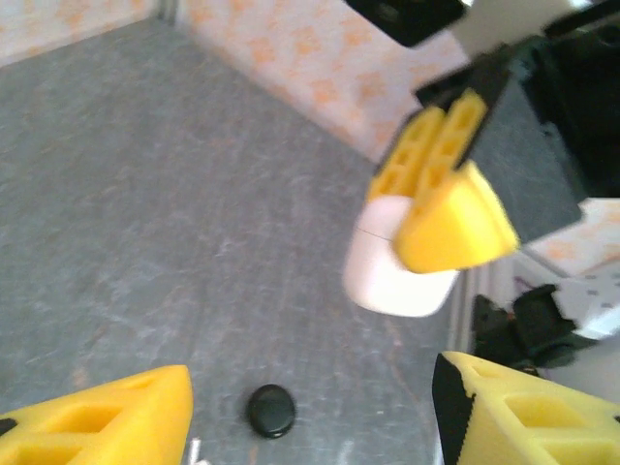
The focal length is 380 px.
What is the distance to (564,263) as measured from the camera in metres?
0.77

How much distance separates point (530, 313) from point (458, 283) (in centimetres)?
16.4

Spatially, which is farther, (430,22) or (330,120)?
(330,120)

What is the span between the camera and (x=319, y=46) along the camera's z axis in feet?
2.24

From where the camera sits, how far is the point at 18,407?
0.30 m

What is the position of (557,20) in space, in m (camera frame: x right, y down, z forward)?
(0.097, -0.082, 0.145)

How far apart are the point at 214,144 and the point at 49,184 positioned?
0.737 ft

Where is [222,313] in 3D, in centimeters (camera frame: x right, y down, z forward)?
(-9.2, 8.8, 42.1)

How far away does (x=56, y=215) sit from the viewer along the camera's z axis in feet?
1.33

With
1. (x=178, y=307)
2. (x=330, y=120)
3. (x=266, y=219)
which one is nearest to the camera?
(x=178, y=307)

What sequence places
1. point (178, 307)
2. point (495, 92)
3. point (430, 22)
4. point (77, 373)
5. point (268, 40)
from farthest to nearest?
point (268, 40), point (178, 307), point (77, 373), point (430, 22), point (495, 92)

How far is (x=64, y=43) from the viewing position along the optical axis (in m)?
0.56

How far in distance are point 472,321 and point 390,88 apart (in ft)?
1.38

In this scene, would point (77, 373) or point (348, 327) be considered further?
point (348, 327)

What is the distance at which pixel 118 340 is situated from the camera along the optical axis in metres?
0.36

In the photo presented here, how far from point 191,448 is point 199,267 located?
0.19m

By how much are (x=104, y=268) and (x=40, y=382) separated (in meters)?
0.12

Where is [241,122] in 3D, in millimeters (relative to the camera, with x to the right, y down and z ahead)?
(-105, -183, 627)

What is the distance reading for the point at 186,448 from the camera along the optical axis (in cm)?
33.3

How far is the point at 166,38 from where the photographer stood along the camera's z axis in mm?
677

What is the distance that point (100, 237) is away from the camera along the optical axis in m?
0.41

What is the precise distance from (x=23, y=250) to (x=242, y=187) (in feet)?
0.88

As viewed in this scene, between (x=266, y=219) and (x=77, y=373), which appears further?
(x=266, y=219)
